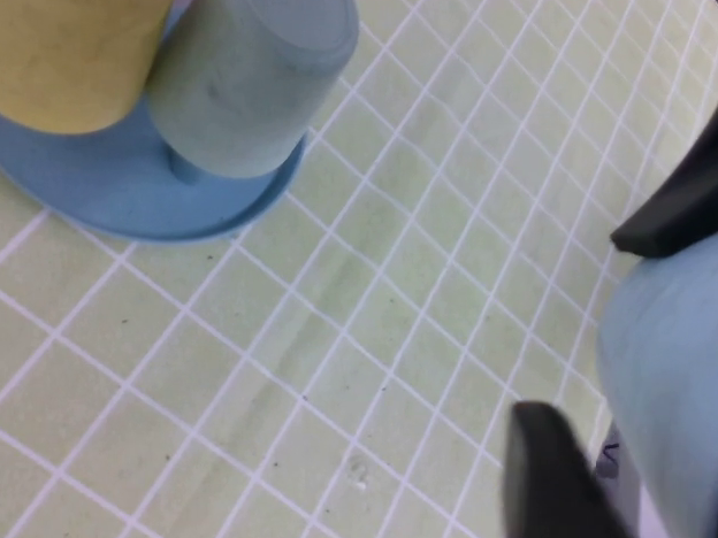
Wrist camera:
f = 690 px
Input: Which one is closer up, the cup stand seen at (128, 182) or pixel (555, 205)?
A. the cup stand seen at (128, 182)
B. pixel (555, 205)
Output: A
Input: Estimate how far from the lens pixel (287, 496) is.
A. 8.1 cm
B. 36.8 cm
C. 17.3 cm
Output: B
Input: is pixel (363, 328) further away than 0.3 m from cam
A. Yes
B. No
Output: A
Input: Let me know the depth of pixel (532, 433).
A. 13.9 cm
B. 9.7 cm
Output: B
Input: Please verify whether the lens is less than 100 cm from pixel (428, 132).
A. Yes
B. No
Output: A
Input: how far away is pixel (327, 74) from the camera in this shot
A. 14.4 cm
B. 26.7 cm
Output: B
